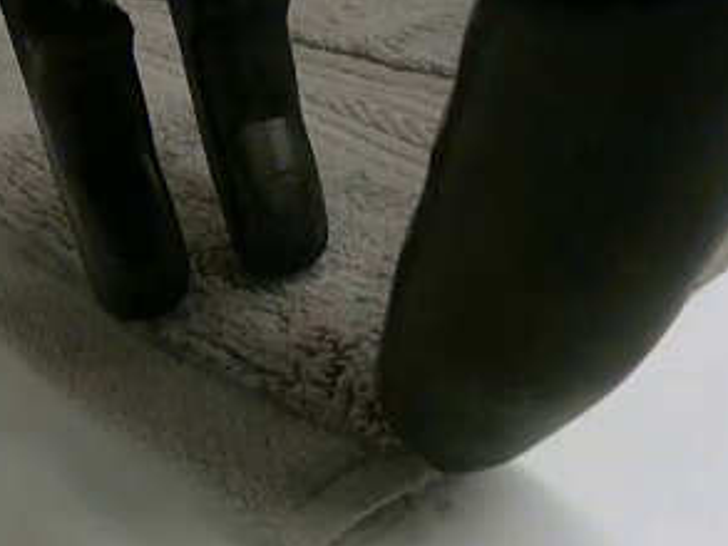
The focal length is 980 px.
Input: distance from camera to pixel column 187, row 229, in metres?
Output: 0.161 m
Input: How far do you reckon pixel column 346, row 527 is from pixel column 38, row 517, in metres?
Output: 0.039 m
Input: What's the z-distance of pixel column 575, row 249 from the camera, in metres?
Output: 0.076 m
